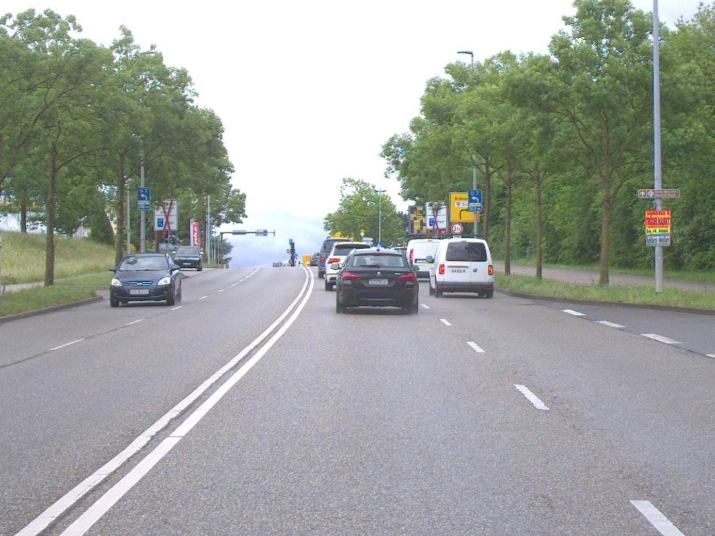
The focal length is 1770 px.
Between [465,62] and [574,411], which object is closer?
[574,411]

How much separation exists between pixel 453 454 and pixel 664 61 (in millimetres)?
34887

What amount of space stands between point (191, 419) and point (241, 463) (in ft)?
9.53

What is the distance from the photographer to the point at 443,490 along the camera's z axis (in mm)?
10903

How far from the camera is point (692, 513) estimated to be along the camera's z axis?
1007 centimetres

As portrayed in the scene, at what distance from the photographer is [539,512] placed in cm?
1016

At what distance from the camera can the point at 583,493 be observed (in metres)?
11.1

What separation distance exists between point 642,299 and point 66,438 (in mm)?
30197

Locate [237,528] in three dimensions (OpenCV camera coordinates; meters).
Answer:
(-0.64, 1.37, 9.41)

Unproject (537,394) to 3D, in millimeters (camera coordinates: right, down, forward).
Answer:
(1820, 1274, 17892)

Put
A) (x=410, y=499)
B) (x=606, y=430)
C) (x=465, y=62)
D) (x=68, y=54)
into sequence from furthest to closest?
(x=465, y=62) > (x=68, y=54) > (x=606, y=430) > (x=410, y=499)

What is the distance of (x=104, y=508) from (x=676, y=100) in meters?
34.7

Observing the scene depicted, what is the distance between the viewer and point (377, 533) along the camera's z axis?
30.3 feet

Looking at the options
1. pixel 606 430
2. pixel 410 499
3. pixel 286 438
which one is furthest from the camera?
pixel 606 430

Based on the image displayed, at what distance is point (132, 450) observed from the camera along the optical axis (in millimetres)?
13072

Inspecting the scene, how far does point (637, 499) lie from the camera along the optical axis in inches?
417

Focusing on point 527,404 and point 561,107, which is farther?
point 561,107

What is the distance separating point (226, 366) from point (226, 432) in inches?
302

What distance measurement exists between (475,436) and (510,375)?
20.3ft

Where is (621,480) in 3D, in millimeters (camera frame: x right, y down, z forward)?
(1707, 1365, 11391)

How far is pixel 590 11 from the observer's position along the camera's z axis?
4754cm

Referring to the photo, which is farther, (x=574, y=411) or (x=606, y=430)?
(x=574, y=411)

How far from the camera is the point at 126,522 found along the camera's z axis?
379 inches
